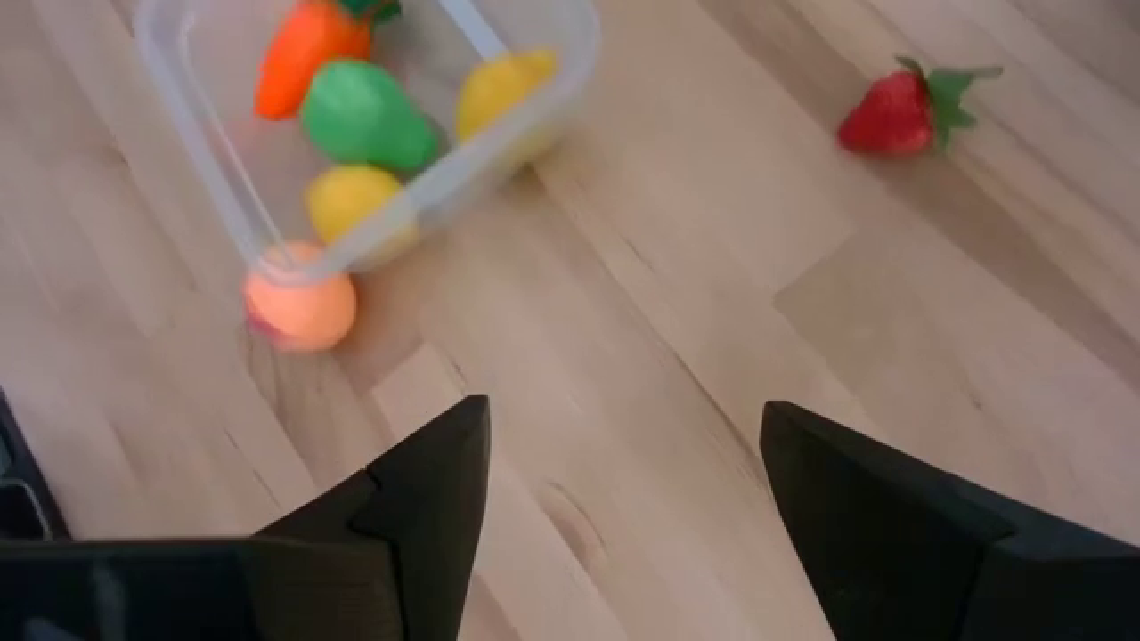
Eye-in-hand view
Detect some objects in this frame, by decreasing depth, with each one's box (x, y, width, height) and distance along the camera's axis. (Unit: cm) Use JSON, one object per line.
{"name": "clear plastic container", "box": [134, 0, 466, 281], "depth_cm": 27.9}
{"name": "orange carrot", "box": [255, 0, 117, 119], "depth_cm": 27.2}
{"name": "orange peach", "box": [244, 242, 112, 109], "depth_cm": 25.8}
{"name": "yellow lemon", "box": [305, 166, 96, 78], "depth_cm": 25.4}
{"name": "yellow lemon", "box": [456, 48, 102, 93], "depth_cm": 24.2}
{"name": "red strawberry", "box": [837, 57, 164, 98], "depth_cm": 22.2}

